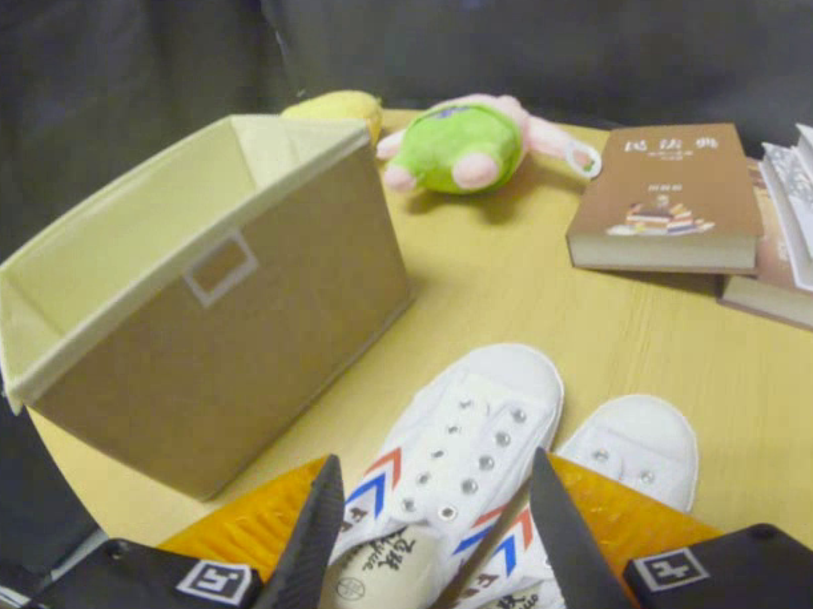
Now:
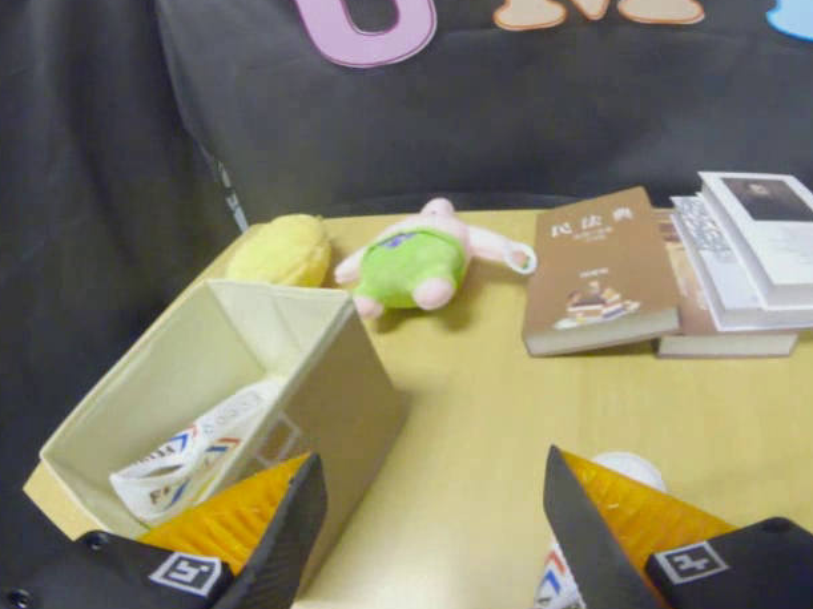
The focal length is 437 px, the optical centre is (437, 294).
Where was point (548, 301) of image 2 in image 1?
[606, 208]
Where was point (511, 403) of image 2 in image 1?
[535, 312]
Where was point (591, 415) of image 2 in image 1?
[628, 349]
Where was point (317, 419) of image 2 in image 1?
[286, 261]
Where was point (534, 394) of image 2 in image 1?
[565, 307]
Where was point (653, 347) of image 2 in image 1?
[718, 289]
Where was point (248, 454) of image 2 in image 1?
[171, 269]
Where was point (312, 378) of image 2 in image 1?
[288, 203]
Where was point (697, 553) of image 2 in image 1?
on the gripper
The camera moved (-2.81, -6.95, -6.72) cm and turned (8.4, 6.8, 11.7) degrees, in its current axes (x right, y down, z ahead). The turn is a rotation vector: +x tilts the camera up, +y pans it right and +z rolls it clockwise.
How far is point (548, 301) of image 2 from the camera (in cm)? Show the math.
In image 1: (606, 208)
Lens distortion: too large to triangulate
Depth by eye ~ 47.0 cm
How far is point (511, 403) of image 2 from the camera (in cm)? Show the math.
In image 1: (535, 312)
Lens distortion: too large to triangulate
Depth by eye ~ 42.1 cm
